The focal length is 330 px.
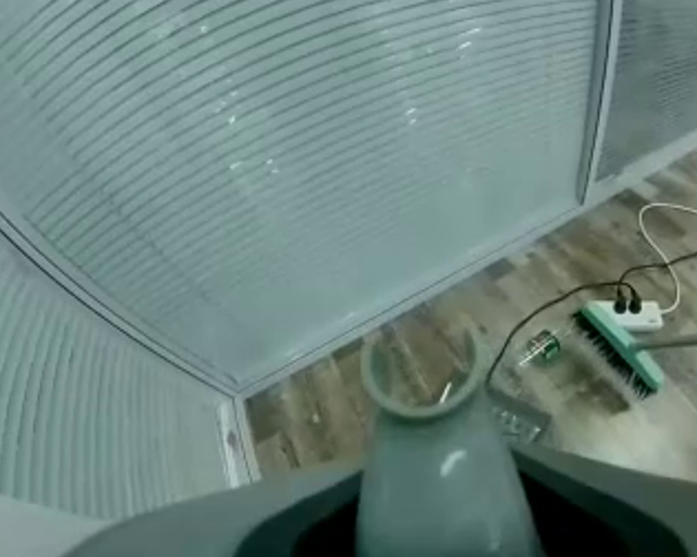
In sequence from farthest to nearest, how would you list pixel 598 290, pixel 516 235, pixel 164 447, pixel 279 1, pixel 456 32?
pixel 516 235 > pixel 598 290 > pixel 164 447 > pixel 456 32 > pixel 279 1

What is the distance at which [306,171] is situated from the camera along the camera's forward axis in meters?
0.625

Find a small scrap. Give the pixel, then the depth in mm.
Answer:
(538, 350), 711 mm

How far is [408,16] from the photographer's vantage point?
1.548 ft

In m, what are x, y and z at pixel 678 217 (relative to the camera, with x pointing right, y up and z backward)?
(1.071, 0.220, -0.748)

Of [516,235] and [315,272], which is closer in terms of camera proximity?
[315,272]

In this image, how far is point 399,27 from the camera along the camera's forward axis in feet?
1.582

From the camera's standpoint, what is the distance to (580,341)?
0.682m

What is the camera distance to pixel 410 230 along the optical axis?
2.622ft

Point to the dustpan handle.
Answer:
[437,522]

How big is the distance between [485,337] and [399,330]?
24.2 cm

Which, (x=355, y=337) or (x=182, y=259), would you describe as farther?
(x=355, y=337)

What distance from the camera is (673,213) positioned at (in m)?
0.764

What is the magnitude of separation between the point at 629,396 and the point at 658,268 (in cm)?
42.5

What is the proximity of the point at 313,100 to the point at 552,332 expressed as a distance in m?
0.753

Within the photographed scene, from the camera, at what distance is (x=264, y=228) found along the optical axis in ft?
2.238

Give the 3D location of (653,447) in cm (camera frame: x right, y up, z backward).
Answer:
(62.7, -37.4, -46.4)

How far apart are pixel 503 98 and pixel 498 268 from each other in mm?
491

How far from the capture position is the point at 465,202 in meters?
0.786
